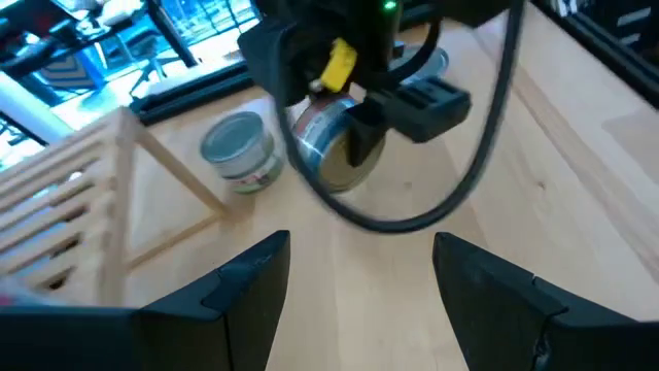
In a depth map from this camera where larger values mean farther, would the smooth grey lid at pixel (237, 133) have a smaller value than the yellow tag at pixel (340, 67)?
no
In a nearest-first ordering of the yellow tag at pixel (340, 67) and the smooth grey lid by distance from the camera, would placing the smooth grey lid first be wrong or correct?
wrong
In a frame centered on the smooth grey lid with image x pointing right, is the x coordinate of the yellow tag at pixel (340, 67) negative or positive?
positive
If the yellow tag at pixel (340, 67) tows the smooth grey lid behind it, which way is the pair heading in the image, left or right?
right
